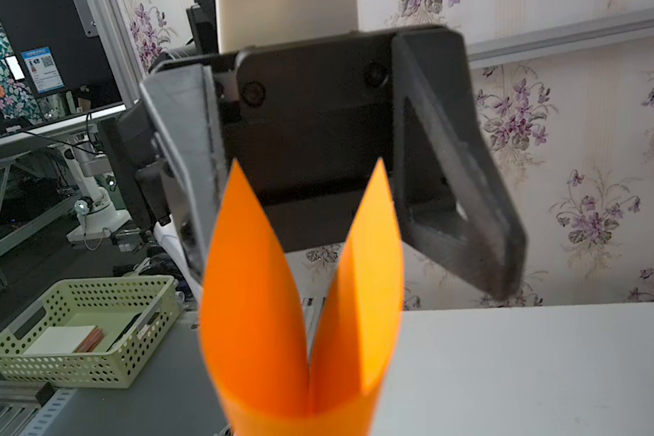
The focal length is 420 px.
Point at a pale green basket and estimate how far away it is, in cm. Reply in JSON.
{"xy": [81, 299], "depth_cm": 92.1}
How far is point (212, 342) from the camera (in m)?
0.07
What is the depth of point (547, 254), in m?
0.71
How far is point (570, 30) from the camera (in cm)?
55.4
